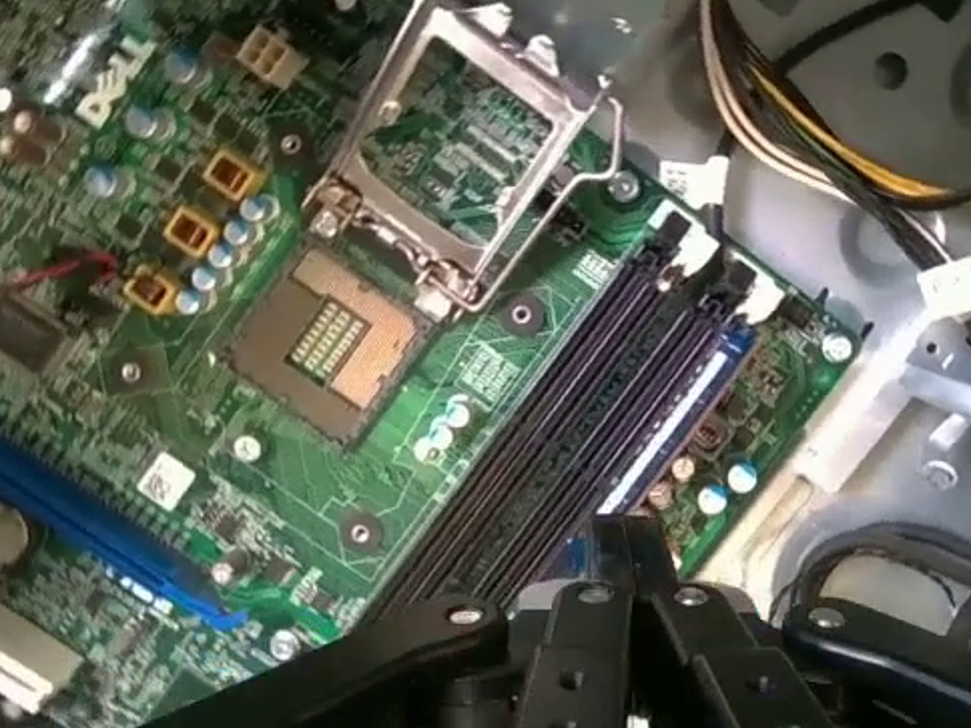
If crop_x is updated from the CPU socket's center x to the ram's center x, does the crop move toward the right or left? -> Right.
If the robot visits the CPU socket first and then the ram, which way does it travel between them, left or right? -> Right.
